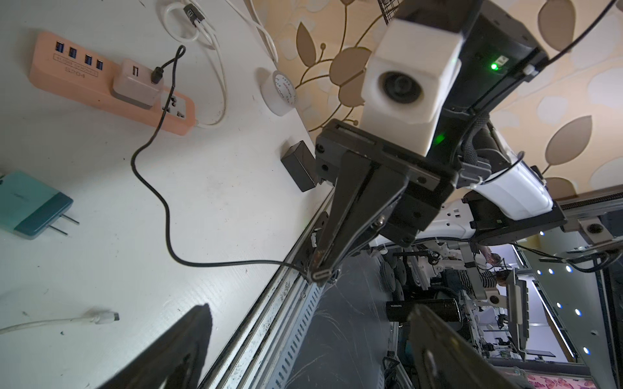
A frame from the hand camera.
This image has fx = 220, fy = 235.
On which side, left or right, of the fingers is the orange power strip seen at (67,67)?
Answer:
Looks like left.
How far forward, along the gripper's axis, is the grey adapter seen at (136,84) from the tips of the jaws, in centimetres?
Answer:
20.7 cm more.
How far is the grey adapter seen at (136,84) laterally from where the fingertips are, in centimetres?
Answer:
Probably 19.5 cm left.
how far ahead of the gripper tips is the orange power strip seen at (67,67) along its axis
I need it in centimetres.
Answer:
20.2 cm forward.
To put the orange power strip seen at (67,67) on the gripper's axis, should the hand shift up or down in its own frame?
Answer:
It's up in the gripper's frame.
